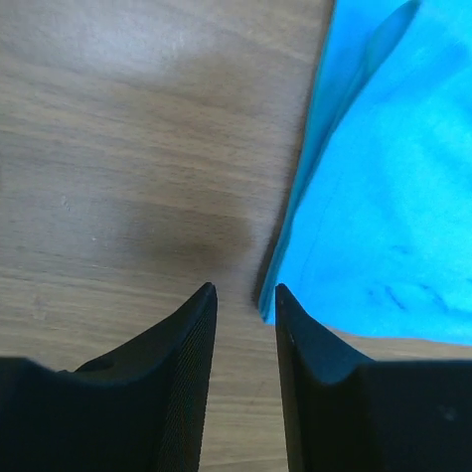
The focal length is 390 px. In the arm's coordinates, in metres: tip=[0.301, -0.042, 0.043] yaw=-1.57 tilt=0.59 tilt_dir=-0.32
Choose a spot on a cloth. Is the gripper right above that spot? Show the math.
Cloth: pixel (428, 229)
Spot straight below the gripper: (233, 266)
Error right in the image: about 0.093 m
Error up in the image: about 0.013 m
Image right, in the arm's axes = (cos(yaw), sin(yaw)) = (cos(-1.57), sin(-1.57)) = (0.001, -1.000)
Image up, in the arm's axes = (-sin(yaw), cos(yaw)) = (1.000, 0.001)
Move = error right * image right + error up * image up = 0.093 * (0.001, -1.000) + 0.013 * (1.000, 0.001) = (0.013, -0.093) m
Goal = tip + move = (0.301, -0.042) + (0.013, -0.093) = (0.314, -0.135) m
Distance to move = sqrt(0.013^2 + (-0.093)^2) = 0.094 m
Lined up (within 0.02 m)? 0.094 >= 0.02, so no
